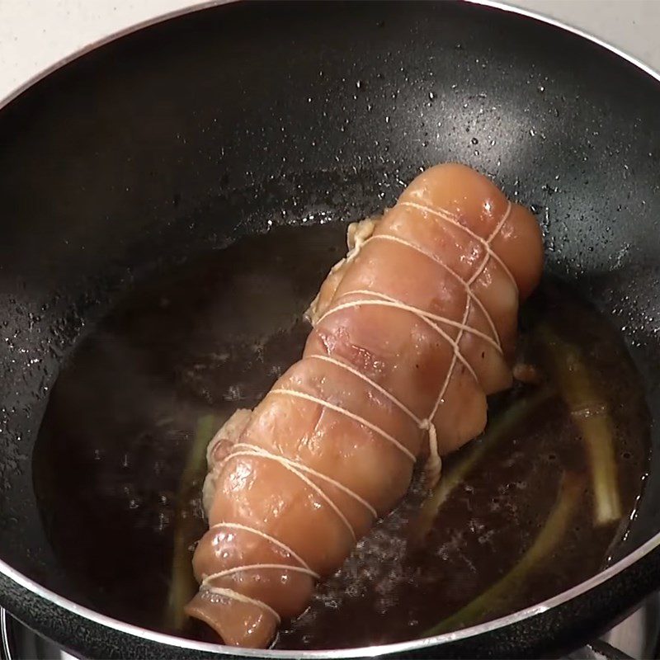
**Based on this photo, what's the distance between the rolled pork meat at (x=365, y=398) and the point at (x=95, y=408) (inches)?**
Around 4.8 inches, point to point.

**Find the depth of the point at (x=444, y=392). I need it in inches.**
Approximately 18.6 inches.

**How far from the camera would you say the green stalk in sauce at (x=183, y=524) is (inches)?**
Looks like 18.7 inches.

